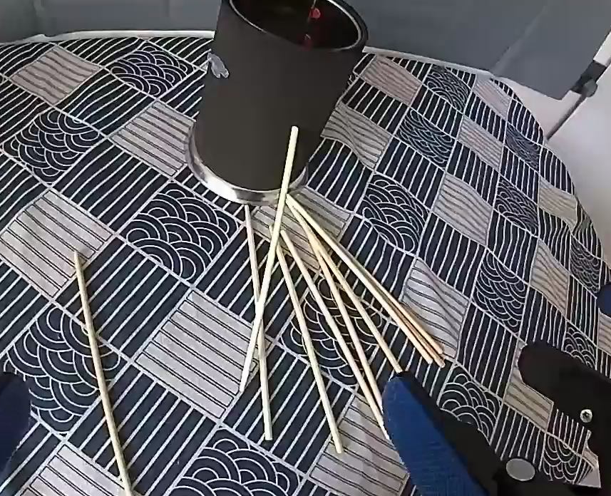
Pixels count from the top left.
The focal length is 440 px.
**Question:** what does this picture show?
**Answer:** a dark cylindrical container on a patterned tablecloth with a bunch of thin pale sticks scattered in front of it, and parts of a gripper at the edges.

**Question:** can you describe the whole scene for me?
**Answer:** a table is covered with a navy and off-white patchwork-style cloth with stripes and wave patterns. a dark open-topped container stands toward the back, with several thin light-colored sticks lying loosely near its base and another off to the left. black and blue gripper parts poke in from the sides, and there's a grey surface behind the table.

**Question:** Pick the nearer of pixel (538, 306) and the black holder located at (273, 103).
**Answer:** the black holder located at (273, 103)

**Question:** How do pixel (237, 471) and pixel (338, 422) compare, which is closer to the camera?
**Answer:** pixel (237, 471)

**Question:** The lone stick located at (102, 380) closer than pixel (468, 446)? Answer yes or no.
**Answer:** no

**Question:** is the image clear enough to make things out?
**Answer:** yeah, it's bright enough and fairly clear, just a little soft.

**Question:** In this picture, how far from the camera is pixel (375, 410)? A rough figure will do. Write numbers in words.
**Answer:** three hundred twenty-six millimetres

